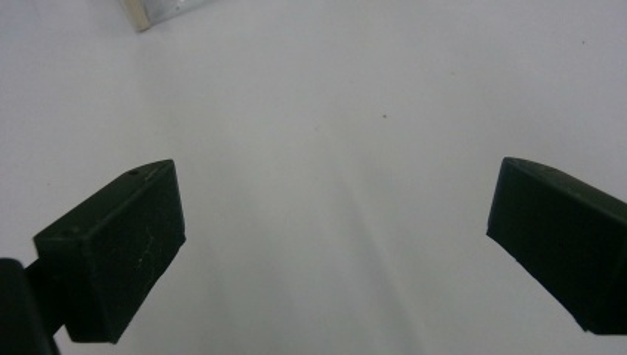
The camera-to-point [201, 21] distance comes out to 245 mm.
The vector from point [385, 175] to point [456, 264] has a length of 68 mm.
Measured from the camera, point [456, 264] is 190 mm away.
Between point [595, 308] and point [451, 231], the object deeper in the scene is point [451, 231].
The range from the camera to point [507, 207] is 85 mm.
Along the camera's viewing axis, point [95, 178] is 214 mm out.
